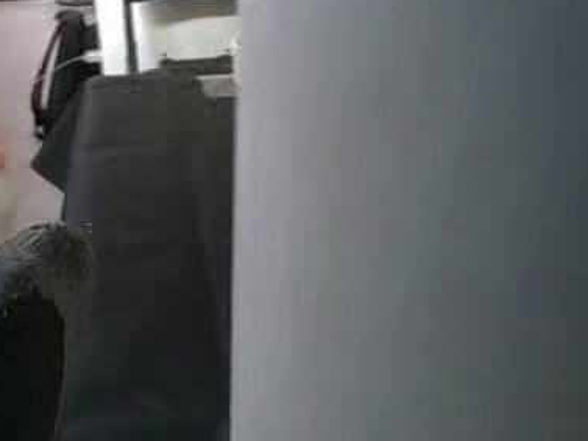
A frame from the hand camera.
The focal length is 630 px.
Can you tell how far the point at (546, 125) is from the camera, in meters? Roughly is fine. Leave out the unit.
0.05
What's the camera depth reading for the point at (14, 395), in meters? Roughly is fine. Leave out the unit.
0.07
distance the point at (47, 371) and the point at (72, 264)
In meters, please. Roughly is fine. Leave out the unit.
0.02
